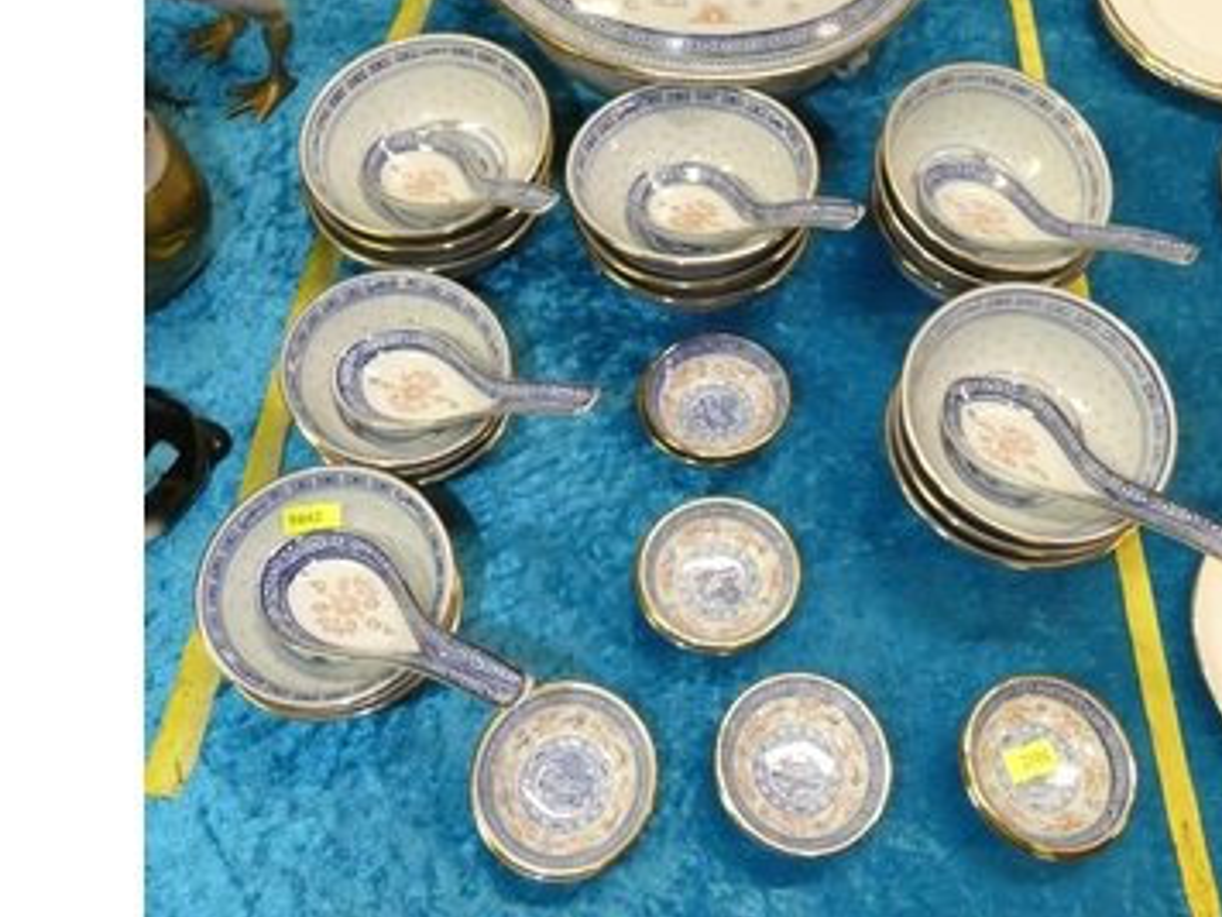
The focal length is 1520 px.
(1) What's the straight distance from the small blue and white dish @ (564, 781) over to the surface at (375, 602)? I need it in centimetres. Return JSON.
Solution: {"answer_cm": 10.7}
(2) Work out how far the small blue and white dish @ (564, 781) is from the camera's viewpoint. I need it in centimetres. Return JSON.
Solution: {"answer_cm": 62.2}
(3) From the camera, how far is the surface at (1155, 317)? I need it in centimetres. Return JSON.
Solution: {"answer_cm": 75.3}
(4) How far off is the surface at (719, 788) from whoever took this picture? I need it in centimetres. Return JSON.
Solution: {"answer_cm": 60.9}
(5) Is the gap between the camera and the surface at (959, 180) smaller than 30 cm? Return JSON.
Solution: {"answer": false}
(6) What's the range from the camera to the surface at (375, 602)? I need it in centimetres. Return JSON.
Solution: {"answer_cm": 62.6}
